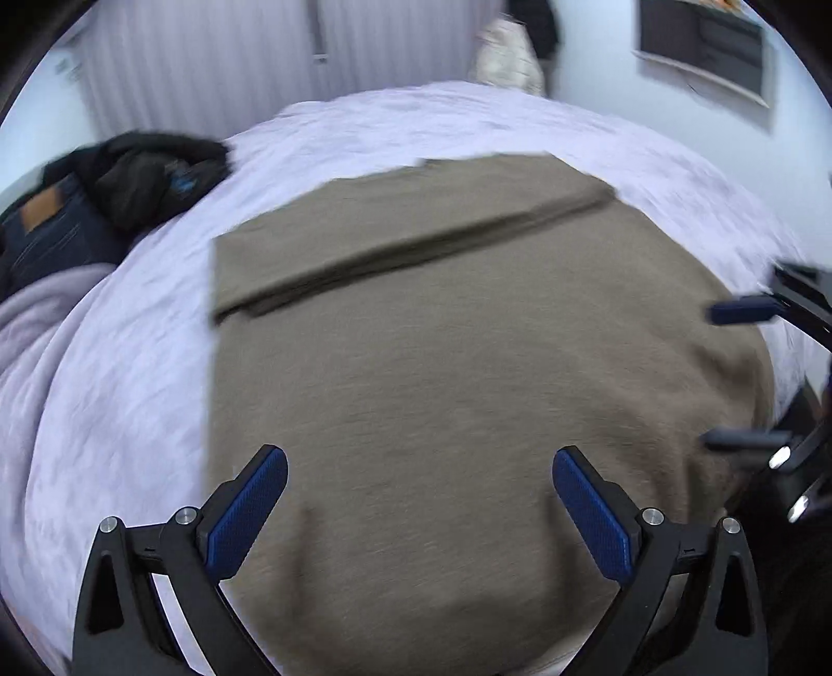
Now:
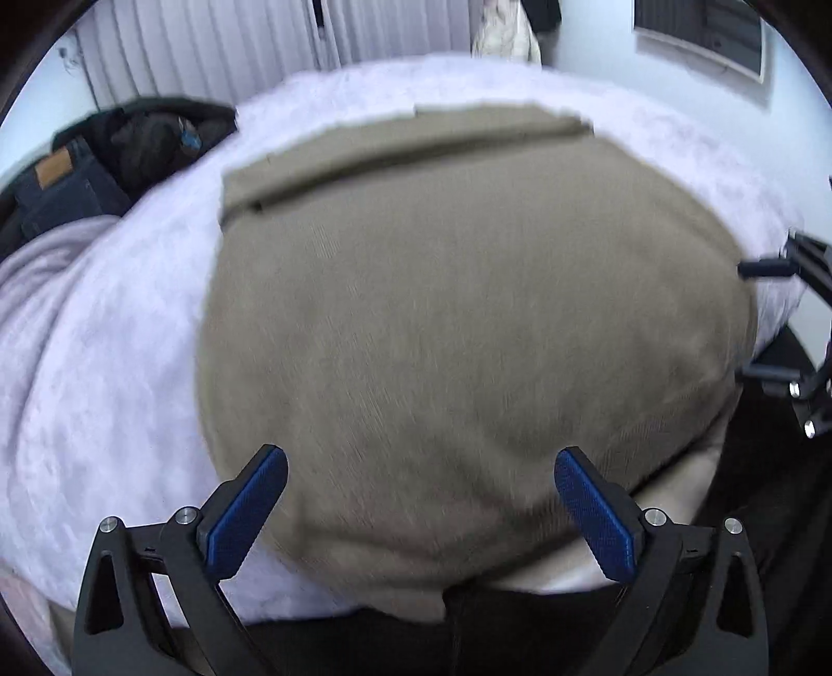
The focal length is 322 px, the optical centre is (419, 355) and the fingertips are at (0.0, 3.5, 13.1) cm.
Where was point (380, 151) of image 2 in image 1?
[385, 244]
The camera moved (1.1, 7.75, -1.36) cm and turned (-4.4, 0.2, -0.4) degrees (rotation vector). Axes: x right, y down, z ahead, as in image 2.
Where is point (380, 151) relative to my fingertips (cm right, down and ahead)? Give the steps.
In image 1: (385, 244)
Lens distortion: too large to triangulate
Depth ≈ 24.8 cm
Right of the camera ≈ -3.5 cm
Down from the camera ≈ -18.5 cm
From the fingertips = (right, down, depth) - fingertips = (-3.5, -18.5, 24.8) - (0.0, 3.5, 13.1) = (-3.5, -22.0, 11.7) cm
Is that point where the fingertips would close? no
